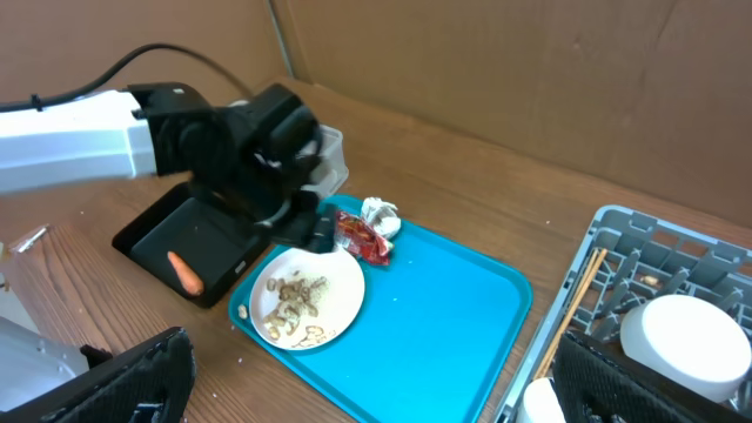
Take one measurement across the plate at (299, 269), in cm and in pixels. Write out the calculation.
True span ~ 18.7 cm
Edges: (249, 299), (362, 299)
Span in pixels = 362 - 249 = 113 px
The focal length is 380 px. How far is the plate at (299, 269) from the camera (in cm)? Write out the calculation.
Distance = focal length * true span / span in pixels = 380 * 18.7 / 113 = 62.9 cm
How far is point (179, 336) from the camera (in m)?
0.09
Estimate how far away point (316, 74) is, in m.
1.04
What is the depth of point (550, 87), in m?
0.65
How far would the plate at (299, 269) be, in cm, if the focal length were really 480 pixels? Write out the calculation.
Distance = focal length * true span / span in pixels = 480 * 18.7 / 113 = 79.4 cm
